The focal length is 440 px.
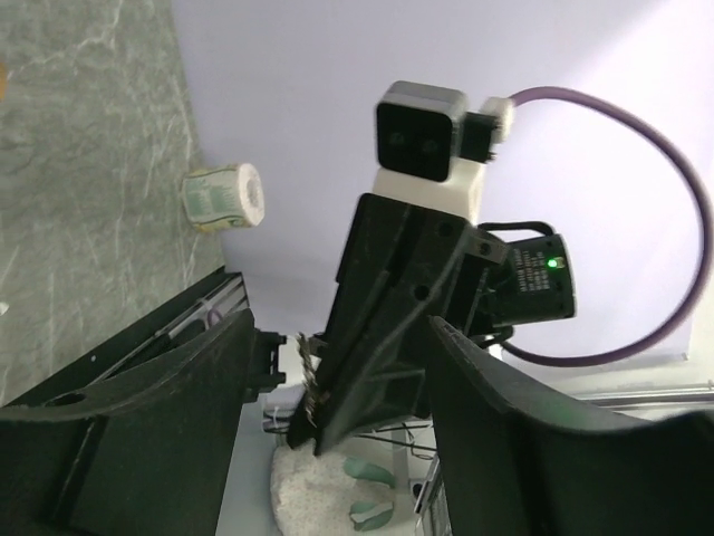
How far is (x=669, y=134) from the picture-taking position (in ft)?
2.216

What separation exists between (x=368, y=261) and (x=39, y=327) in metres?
0.341

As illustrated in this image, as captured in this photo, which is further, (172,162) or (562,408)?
(172,162)

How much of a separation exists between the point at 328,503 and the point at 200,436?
88.0 cm

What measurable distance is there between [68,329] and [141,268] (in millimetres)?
136

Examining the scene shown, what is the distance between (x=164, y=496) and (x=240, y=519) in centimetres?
77.3

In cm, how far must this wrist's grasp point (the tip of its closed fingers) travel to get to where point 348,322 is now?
3.8

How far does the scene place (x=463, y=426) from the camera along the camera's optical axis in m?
0.093

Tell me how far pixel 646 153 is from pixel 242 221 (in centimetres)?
65.0

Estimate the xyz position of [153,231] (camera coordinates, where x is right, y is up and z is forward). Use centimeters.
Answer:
(-26.5, 5.1, 57.0)

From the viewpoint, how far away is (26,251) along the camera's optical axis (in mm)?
376

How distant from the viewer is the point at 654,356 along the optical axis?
0.825 meters

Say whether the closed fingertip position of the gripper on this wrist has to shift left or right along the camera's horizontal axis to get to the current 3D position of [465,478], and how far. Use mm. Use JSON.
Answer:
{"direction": "right", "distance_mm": 29}

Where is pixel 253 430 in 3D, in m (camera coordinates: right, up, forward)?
(-0.194, -0.304, 0.831)

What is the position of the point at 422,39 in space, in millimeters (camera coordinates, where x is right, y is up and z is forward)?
(104, 361, 678)

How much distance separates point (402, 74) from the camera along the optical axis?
2.280ft

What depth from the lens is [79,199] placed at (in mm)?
444

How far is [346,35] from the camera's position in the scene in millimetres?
688

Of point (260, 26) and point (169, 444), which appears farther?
point (260, 26)

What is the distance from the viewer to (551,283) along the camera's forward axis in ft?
0.866

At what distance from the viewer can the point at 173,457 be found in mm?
85

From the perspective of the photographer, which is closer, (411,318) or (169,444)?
(169,444)

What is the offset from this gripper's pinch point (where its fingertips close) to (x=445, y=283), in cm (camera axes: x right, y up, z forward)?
(4.8, 1.2, 5.5)

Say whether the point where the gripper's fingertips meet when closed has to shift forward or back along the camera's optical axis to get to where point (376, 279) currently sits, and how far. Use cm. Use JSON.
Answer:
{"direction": "forward", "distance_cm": 5.0}

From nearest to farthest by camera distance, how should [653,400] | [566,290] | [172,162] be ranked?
1. [566,290]
2. [172,162]
3. [653,400]

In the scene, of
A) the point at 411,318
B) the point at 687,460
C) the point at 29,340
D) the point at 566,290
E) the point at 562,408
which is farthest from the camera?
the point at 29,340

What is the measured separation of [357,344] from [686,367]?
909 mm
